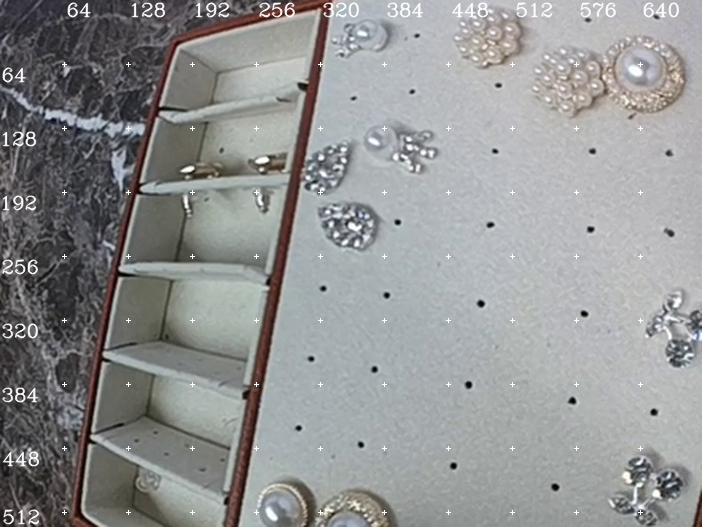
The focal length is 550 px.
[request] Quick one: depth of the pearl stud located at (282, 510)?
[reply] 10.2 cm
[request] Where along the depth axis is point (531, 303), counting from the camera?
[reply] 9.1 cm
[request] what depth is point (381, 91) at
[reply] 11.5 cm
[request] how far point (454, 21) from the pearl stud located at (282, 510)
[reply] 10.9 cm
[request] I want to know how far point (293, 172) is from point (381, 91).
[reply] 2.7 cm
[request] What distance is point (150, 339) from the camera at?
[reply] 15.3 cm
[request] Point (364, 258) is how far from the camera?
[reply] 10.8 cm
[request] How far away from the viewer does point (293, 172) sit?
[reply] 12.3 cm
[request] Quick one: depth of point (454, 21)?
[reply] 11.0 cm
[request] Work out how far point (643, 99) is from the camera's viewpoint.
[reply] 8.6 cm
